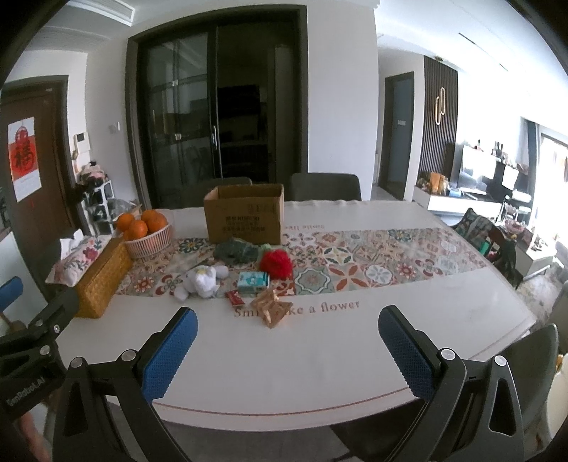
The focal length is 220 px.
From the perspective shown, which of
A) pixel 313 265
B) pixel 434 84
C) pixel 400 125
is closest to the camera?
pixel 313 265

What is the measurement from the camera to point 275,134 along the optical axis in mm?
1771

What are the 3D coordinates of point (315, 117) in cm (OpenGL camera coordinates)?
(22.0, 100.5, -151.2)

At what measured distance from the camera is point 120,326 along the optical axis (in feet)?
1.252

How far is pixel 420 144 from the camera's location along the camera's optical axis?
2.384 m

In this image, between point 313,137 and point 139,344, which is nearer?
point 139,344

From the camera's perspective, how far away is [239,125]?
1.684m

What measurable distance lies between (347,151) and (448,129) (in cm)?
206.6

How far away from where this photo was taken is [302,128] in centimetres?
156.8

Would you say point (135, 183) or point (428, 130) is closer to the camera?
point (135, 183)

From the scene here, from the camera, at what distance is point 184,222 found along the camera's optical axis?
2.771ft

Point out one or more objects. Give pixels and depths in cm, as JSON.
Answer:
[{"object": "white plush toy", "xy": [201, 283], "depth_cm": 45.0}, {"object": "small teal box", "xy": [253, 280], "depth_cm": 50.2}, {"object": "red wrapper", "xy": [234, 298], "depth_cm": 46.7}, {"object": "white table", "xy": [302, 355], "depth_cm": 36.2}, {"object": "red fluffy ball", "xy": [276, 262], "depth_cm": 52.2}, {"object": "wooden puzzle", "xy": [272, 311], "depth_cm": 43.0}]

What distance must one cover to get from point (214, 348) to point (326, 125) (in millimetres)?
1715

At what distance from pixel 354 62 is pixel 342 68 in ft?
0.424

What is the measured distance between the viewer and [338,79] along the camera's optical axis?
134.1 cm

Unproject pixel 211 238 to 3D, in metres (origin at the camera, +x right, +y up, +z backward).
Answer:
(-0.245, 0.019, -0.680)

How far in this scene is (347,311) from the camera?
449mm

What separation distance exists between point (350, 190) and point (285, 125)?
1.087 meters
